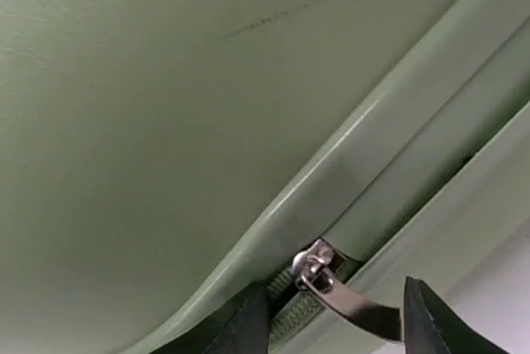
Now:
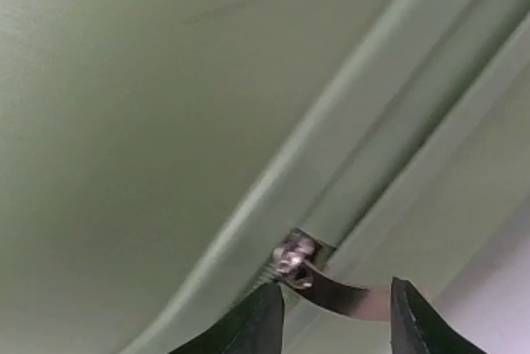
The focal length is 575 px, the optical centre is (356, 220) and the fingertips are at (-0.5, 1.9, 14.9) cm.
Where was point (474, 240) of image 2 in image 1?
[495, 242]
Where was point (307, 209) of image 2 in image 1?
[333, 219]
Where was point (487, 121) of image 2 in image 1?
out of view
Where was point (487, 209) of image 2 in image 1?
[514, 214]
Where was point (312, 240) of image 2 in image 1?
[333, 250]
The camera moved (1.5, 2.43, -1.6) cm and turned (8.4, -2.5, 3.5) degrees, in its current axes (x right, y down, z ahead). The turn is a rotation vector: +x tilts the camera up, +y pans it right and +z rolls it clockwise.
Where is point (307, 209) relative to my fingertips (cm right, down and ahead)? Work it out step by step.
Same point in image 1: (333, 219)
Lens distortion: small
With the camera's turn undone = (333, 219) rotated by (-8.4, 2.5, -3.5) degrees = (361, 304)
Shift in y = 304 - 209 = 95 px
Pixels from centre = 304 - 220 = 84 px
Depth = (focal length * move down - pixels from centre * move ahead) / shift = (575 * 2.43 - 84 * (-1.6)) / 95 = (1397.25 - (-134.4)) / 95 = 1531.65 / 95 = 16.1 cm
Right of the camera = (x - centre x) * depth / focal length = (307 - 356) * 16.1 / 575 = -1.4 cm
Down from the camera = (y - centre y) * depth / focal length = (209 - 220) * 16.1 / 575 = -0.3 cm
From the fingertips = (right, down, depth) - fingertips = (-1.4, -0.3, 16.1) - (-0.5, 1.9, 14.9) = (-0.9, -2.2, 1.2) cm
Between the fingers? no
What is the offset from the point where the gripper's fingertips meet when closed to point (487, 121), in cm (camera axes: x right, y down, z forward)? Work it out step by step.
Same point in image 1: out of view, so can't triangulate
Depth: about 17.2 cm
Right of the camera = (x - centre x) * depth / focal length = (487 - 356) * 17.2 / 575 = 3.9 cm
Down from the camera = (y - centre y) * depth / focal length = (121 - 220) * 17.2 / 575 = -3.0 cm
From the fingertips = (right, down, depth) - fingertips = (3.9, -3.0, 17.2) - (-0.5, 1.9, 14.9) = (4.4, -4.9, 2.3) cm
Between the fingers? no
